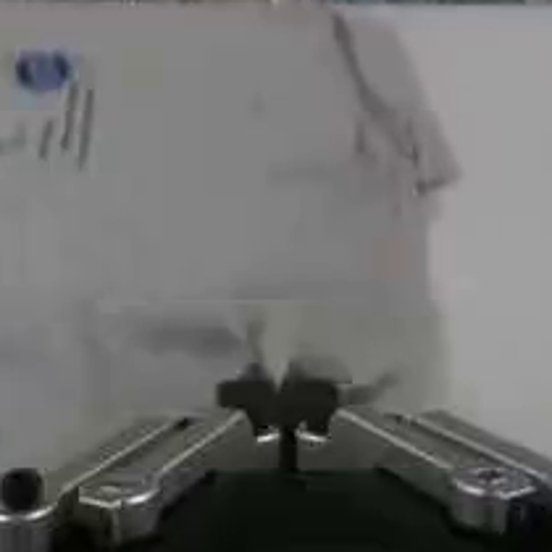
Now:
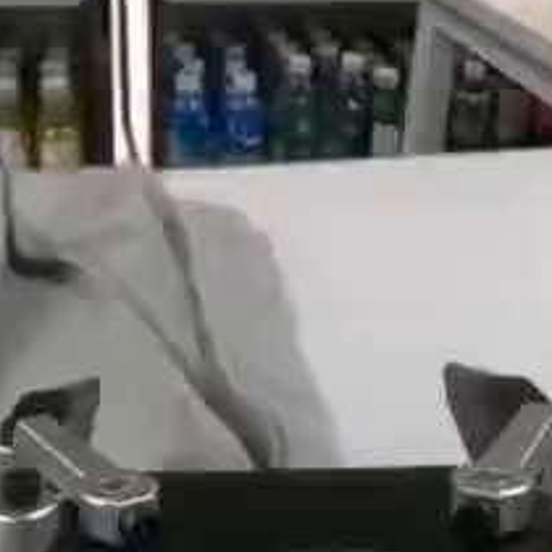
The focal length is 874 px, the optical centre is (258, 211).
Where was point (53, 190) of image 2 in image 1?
[254, 9]
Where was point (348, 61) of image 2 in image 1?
out of view
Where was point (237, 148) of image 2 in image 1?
hidden
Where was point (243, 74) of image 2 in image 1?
out of view
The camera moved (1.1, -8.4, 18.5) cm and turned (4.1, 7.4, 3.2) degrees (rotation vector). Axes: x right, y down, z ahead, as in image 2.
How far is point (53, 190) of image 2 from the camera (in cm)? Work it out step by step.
Same point in image 1: (254, 9)
Lens distortion: small
With the camera's turn undone = (254, 9) rotated by (-4.1, -7.4, -3.2) degrees = (132, 76)
Disparity in y = 76 - 190 = -114 px
Pixels from centre = 76 - 211 = -135 px
Depth = (focal length · move down - pixels from centre · move ahead) / disparity = (874 · (-8.4) - (-135) · 18.5) / (-114) = (-7341.6 - (-2497.5)) / (-114) = -4844.1 / (-114) = 42.5 cm
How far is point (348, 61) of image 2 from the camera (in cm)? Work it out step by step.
Same point in image 1: out of view, so can't triangulate
Estimated depth ≈ 127.3 cm
